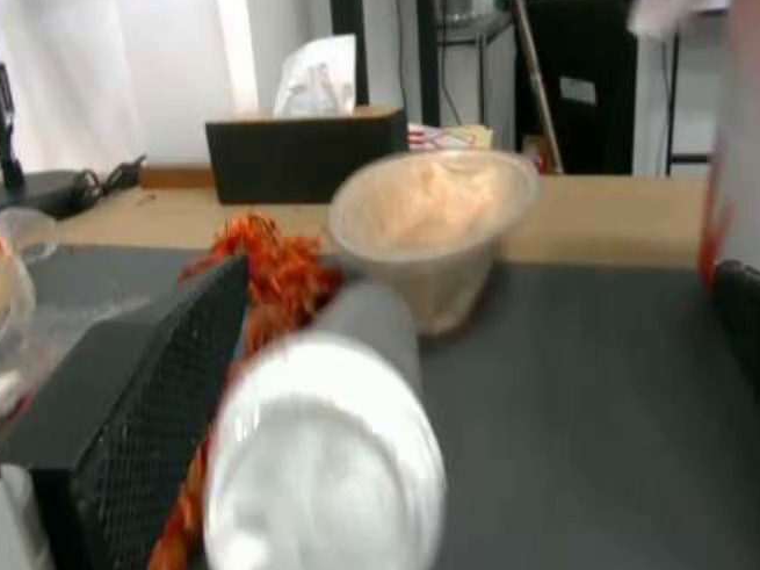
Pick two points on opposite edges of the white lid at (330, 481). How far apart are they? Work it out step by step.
True size: about 8.4 cm
Opposite edges: (208, 474), (443, 489)
Apparent size = sqrt((443 - 208)^2 + (489 - 474)^2) = 235 px
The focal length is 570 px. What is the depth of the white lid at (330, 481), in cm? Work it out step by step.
Distance = focal length * true size / apparent size = 570 * 8.4 / 235 = 20.4 cm
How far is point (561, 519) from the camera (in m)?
0.260
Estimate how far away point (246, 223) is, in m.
0.513
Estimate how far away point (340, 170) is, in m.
0.666
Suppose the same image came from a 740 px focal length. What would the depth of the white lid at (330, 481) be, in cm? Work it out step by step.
Distance = focal length * true size / apparent size = 740 * 8.4 / 235 = 26.5 cm
